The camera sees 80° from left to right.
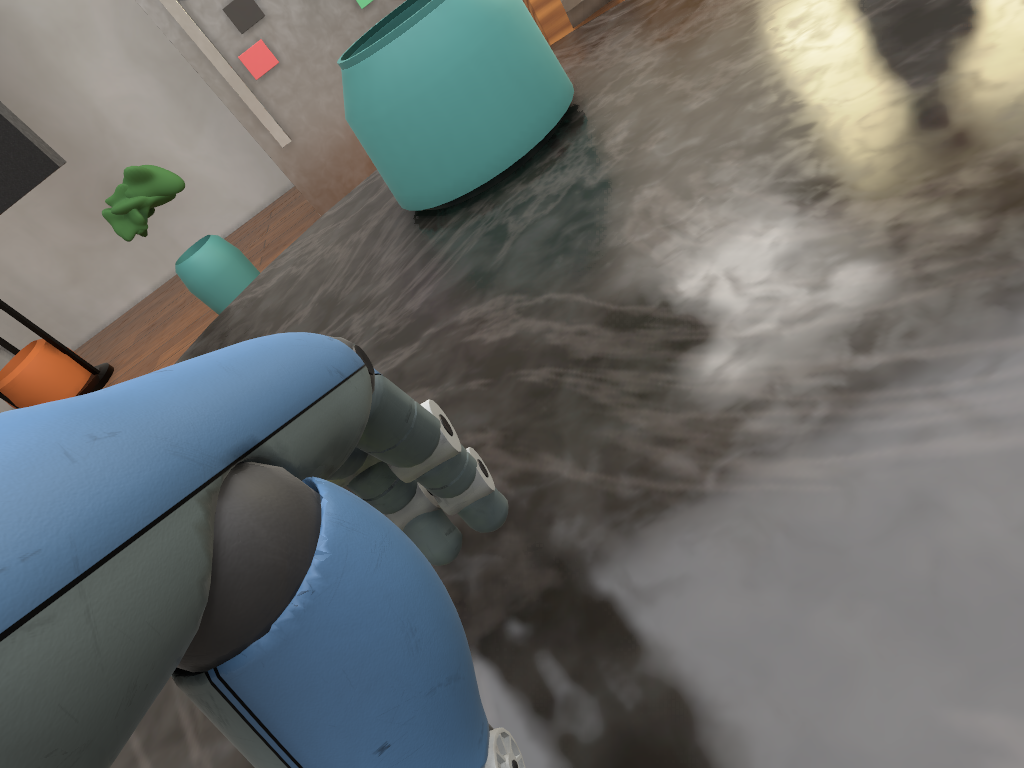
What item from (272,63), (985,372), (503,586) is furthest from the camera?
(272,63)

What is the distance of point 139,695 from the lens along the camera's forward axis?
0.267 feet

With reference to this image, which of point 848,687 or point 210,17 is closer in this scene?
point 848,687

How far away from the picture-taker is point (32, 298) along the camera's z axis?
3.70 meters

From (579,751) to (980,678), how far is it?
0.467 feet

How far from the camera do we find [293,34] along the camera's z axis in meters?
2.45

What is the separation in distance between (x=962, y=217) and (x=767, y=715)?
271 millimetres

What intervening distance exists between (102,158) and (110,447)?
4203 millimetres

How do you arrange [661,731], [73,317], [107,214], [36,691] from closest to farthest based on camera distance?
[36,691] → [661,731] → [107,214] → [73,317]

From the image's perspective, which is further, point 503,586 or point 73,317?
point 73,317

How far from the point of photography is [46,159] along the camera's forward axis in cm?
247.5

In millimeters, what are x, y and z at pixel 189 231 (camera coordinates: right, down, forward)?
(-1986, -939, 3727)

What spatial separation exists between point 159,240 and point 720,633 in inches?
167.13

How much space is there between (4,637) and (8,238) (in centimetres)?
455.0

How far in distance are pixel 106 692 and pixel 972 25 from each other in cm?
58.5

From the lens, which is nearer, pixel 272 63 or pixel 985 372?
pixel 985 372

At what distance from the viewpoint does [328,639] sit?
0.348ft

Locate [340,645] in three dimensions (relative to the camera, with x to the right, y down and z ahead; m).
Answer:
(-0.030, 0.046, 0.107)

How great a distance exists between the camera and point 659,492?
30.3 centimetres

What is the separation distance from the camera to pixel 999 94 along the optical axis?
0.36m

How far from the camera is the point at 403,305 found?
60.6 centimetres

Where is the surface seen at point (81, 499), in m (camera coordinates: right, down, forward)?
(-0.058, 0.015, 0.081)

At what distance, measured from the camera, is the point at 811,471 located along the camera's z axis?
26.9 cm
